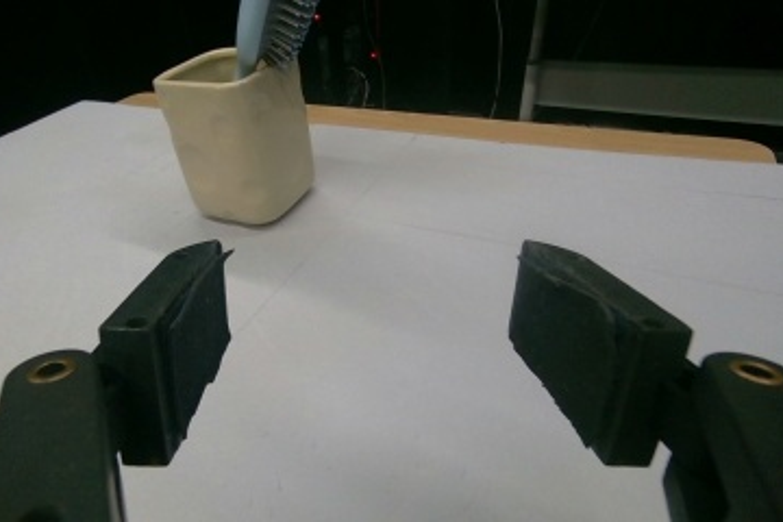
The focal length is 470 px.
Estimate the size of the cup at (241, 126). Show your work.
True size ≈ 13.9 cm
Edges: (216, 51), (273, 220)
Size in pixels = √((273 - 216)² + (220 - 51)²) = 178 px
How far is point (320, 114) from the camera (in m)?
0.578
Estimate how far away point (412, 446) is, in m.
0.202
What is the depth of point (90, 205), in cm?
41.6
